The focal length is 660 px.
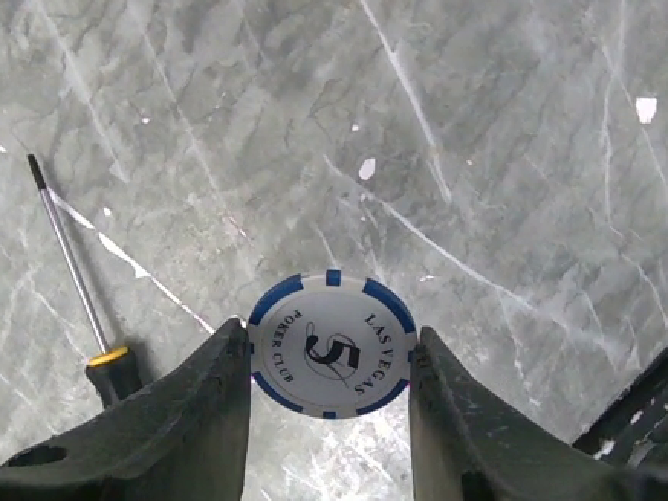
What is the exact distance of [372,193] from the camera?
0.246 meters

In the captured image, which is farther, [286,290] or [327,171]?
[327,171]

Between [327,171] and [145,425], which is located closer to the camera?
[145,425]

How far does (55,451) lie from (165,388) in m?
0.026

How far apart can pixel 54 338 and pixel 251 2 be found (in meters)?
0.144

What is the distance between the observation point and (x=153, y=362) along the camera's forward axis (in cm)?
25.4

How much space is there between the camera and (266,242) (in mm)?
248

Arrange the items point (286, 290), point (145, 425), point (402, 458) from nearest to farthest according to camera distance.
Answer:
point (145, 425), point (286, 290), point (402, 458)

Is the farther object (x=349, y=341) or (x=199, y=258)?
(x=199, y=258)

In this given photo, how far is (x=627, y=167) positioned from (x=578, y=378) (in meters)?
0.084

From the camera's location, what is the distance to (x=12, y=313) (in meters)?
0.252

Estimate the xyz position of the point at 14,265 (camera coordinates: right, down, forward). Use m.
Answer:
(-0.118, 0.005, 0.249)

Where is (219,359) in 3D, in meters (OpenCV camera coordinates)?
(-0.020, 0.019, 0.117)

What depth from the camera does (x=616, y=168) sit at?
244 mm

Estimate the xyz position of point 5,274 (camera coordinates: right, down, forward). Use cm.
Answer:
(-12.2, 0.9, 25.0)

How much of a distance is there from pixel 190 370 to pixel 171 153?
0.146 meters

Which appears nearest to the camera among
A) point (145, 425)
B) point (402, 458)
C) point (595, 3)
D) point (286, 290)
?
point (145, 425)

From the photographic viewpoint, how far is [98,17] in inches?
9.38

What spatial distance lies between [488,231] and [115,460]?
0.193m

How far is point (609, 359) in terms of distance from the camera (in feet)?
0.831

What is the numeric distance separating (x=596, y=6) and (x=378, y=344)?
16.6 centimetres

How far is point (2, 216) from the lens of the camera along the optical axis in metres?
0.247

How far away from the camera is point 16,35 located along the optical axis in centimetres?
23.9
